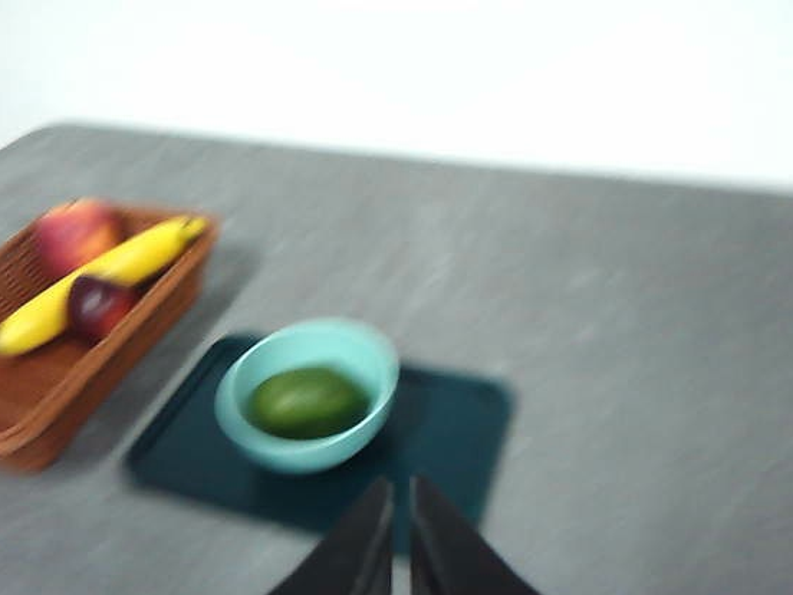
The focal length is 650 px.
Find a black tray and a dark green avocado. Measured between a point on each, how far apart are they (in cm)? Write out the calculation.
Black tray: at (444, 431), depth ≈ 48.6 cm
Dark green avocado: at (303, 401), depth ≈ 46.3 cm
Gap in the image plane ≈ 10.5 cm
Depth gap = 48.6 − 46.3 = 2.3 cm
Straight-line distance = √(gap in the image plane² + depth gap²) = √(10.5² + 2.3²) = 10.7 cm
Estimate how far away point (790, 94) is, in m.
0.64
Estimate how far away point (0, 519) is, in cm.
46.0
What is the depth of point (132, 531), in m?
0.45
